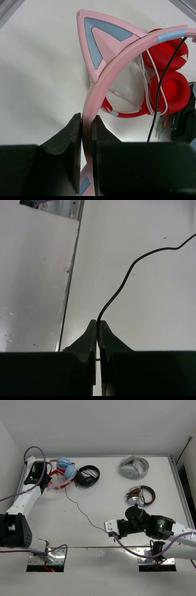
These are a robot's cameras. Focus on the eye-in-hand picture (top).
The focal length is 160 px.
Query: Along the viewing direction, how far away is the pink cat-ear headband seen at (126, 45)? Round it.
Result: About 12 centimetres
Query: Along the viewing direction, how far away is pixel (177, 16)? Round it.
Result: About 38 centimetres
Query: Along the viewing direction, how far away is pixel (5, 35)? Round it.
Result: About 30 centimetres
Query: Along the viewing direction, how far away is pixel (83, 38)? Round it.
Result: About 11 centimetres
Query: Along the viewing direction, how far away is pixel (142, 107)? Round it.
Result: About 32 centimetres
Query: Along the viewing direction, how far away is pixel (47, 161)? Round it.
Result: About 4 centimetres
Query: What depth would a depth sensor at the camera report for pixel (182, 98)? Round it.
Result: About 31 centimetres
